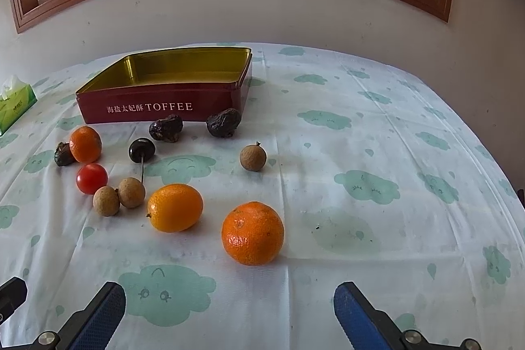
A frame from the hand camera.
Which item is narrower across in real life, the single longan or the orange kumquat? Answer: the single longan
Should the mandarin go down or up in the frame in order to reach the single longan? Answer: up
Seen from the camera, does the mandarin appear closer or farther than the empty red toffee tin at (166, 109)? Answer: closer
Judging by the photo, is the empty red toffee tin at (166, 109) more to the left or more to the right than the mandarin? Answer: left
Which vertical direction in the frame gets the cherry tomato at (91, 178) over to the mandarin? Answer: down
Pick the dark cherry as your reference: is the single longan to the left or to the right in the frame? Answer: right
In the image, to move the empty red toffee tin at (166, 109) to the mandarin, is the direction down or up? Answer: down
